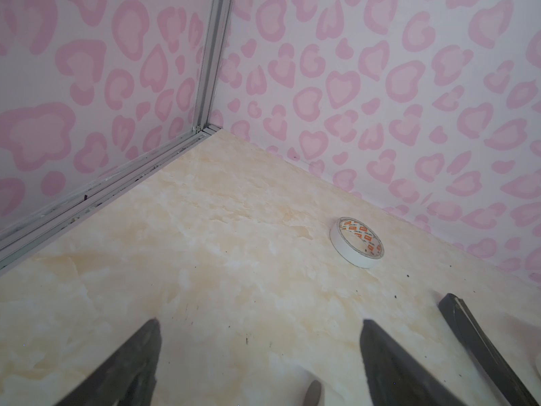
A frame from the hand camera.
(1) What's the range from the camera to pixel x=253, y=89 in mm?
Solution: 554
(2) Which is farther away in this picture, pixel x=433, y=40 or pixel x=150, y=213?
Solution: pixel x=433, y=40
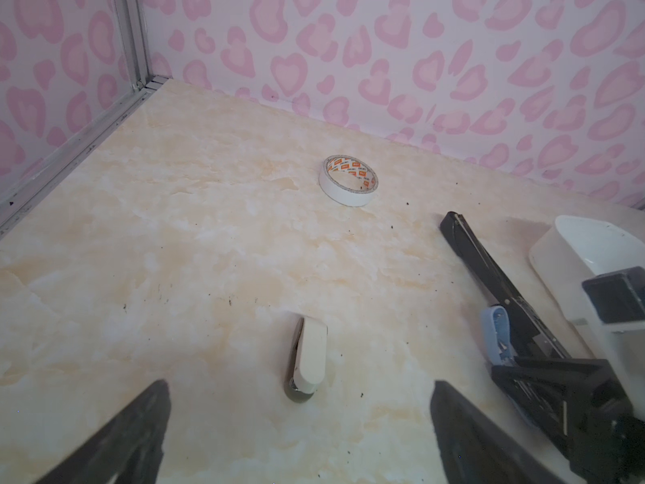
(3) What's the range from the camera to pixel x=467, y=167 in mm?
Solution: 613
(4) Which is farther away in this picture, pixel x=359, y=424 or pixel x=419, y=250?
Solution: pixel x=419, y=250
